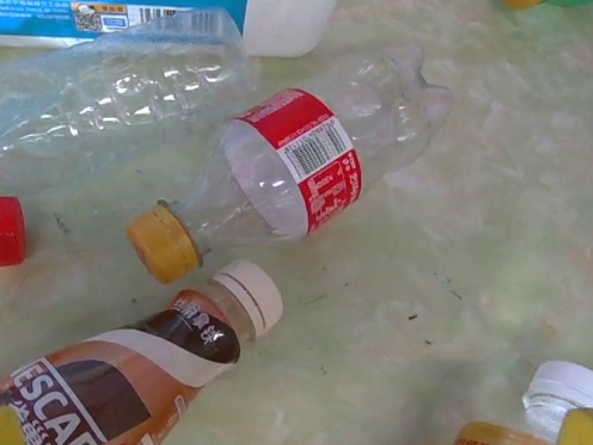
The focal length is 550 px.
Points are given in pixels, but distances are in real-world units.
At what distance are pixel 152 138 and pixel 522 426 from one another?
0.217 metres

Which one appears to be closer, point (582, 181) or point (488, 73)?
point (582, 181)

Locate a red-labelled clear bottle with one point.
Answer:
[297,167]

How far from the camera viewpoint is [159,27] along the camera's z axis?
268 millimetres

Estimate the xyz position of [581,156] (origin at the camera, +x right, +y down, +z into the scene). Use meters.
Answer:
(0.167, -0.039, 0.328)

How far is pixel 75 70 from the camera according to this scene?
24.3 cm

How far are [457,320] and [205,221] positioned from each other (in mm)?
132

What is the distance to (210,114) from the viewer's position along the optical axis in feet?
0.903

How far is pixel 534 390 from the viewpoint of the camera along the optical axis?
0.227 metres

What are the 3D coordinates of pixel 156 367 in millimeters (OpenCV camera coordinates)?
(-49, 51, 192)

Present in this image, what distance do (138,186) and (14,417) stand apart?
0.623 feet

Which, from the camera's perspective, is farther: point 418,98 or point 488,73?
point 488,73

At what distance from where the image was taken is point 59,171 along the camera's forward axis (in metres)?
0.249

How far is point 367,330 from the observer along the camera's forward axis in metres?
0.258

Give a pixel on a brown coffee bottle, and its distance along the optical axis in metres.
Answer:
(100,399), 0.175 metres

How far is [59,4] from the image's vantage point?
10.10 inches

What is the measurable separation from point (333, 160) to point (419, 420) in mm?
121

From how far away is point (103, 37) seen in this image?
0.257 m

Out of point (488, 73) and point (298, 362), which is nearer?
point (298, 362)
